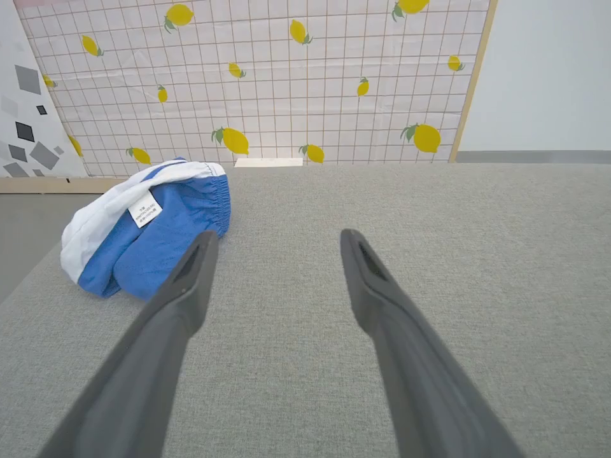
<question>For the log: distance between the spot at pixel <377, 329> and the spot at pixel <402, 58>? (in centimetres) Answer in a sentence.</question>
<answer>The distance from the spot at pixel <377, 329> to the spot at pixel <402, 58> is 92.1 centimeters.</answer>
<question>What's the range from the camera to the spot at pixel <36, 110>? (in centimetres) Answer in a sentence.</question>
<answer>The distance between the lens and the spot at pixel <36, 110> is 86.7 centimeters.</answer>
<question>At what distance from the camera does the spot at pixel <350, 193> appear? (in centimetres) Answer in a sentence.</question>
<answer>From the lens, the spot at pixel <350, 193> is about 41.3 centimeters away.</answer>
